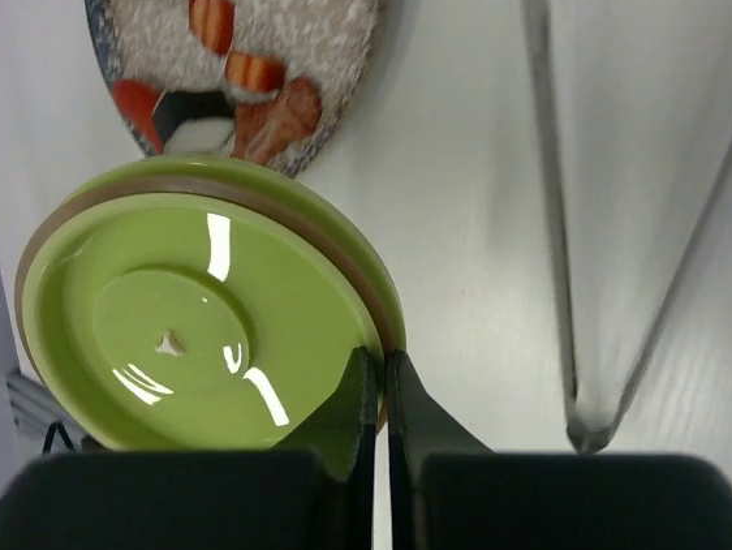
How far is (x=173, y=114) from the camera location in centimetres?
32.0

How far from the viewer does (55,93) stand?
1.602 ft

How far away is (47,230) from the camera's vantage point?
0.136 meters

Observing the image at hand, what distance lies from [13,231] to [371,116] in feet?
1.695

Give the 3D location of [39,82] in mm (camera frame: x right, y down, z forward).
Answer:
(-310, -182, 501)

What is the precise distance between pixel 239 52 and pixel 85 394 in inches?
9.10

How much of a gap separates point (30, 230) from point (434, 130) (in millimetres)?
512

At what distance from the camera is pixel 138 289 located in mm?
147

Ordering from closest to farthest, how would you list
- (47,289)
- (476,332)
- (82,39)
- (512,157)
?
(47,289) < (512,157) < (476,332) < (82,39)

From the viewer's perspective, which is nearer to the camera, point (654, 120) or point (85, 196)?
point (85, 196)

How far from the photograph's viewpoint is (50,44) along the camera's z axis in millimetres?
476

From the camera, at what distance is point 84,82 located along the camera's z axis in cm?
45.8

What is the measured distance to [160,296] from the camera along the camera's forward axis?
0.479 ft

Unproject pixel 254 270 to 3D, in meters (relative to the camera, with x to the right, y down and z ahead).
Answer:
(-0.030, -0.001, 0.138)

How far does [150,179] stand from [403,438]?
86 mm

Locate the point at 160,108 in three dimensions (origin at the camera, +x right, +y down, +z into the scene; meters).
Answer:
(-0.127, -0.103, 0.325)

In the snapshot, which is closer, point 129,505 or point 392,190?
point 129,505

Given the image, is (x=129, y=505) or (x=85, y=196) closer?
(x=129, y=505)

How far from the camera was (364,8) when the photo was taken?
27.3 cm

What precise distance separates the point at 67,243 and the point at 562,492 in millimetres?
142

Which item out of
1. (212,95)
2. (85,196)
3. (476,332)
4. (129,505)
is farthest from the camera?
(212,95)

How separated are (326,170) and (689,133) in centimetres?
19.9

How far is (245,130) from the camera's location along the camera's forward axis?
33.4 cm
